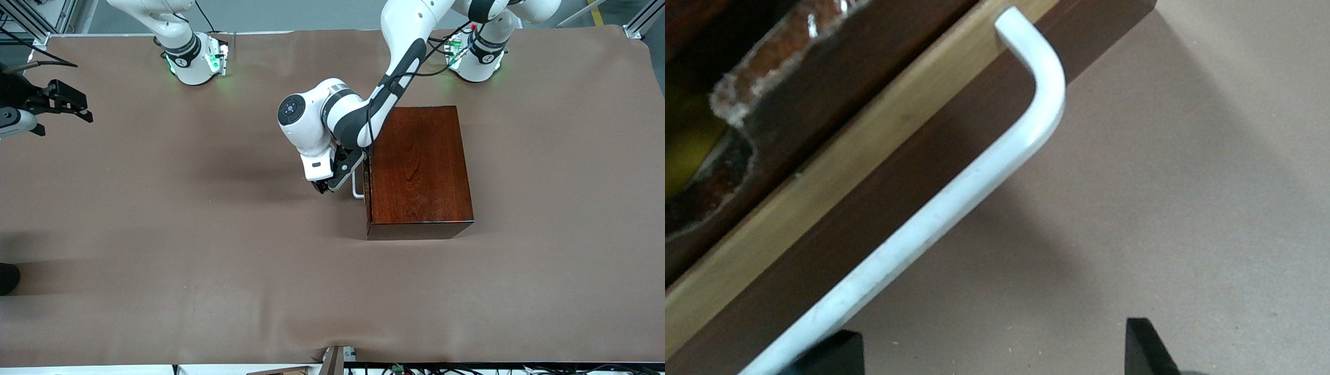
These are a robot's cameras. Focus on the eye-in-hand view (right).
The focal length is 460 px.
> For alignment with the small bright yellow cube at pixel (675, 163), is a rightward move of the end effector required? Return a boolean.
False
